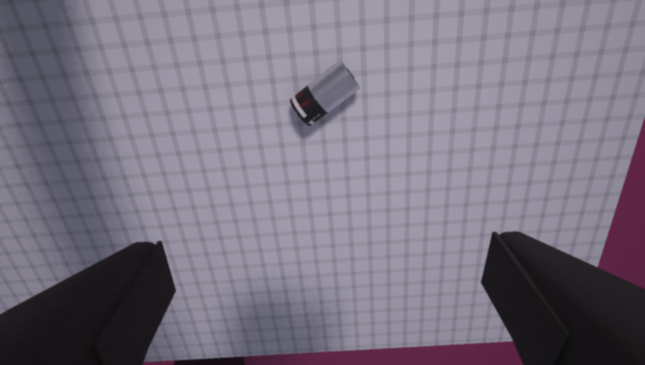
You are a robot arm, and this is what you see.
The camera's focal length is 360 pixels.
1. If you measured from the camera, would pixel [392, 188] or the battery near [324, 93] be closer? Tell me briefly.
The battery near [324, 93].
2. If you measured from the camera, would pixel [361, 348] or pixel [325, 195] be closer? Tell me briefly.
Pixel [325, 195].
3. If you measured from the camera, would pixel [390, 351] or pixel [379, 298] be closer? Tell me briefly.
Pixel [379, 298].
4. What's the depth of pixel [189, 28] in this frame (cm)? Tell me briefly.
Looks like 34.0 cm.
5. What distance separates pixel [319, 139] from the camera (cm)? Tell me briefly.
Looks like 38.8 cm.
